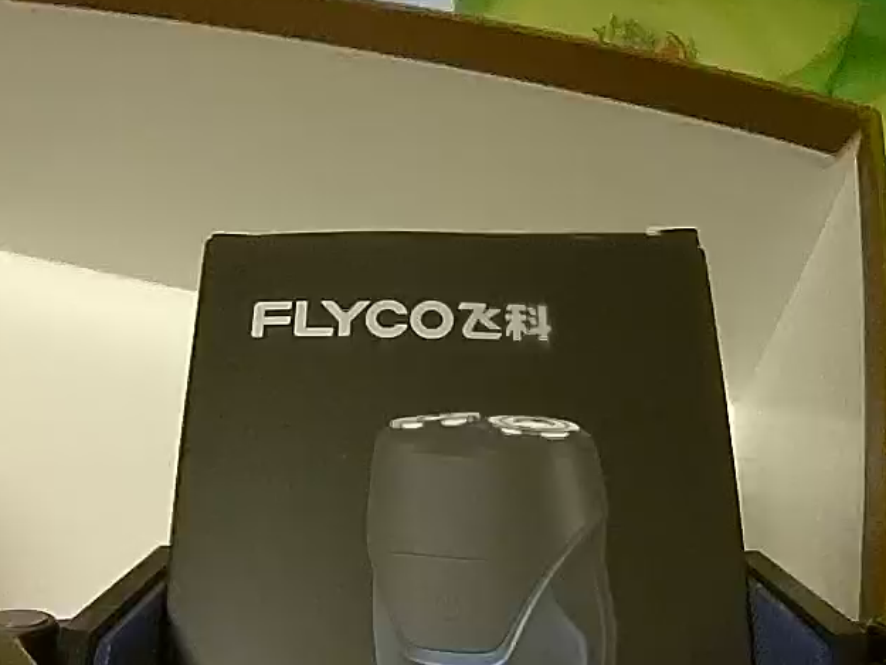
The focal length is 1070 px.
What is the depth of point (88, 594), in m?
0.253
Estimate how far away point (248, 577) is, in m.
0.118
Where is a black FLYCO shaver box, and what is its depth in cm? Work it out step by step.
Position in the image: (458, 557)
Endpoints: (172, 553), (740, 542)
Size in the image = √((740 - 172)² + (553 - 542)²) = 568 px
Real size ≈ 6.7 cm
Depth = focal length × real size / size in the image = 1070 × 6.7 / 568 = 12.6 cm
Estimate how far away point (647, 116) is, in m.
0.214
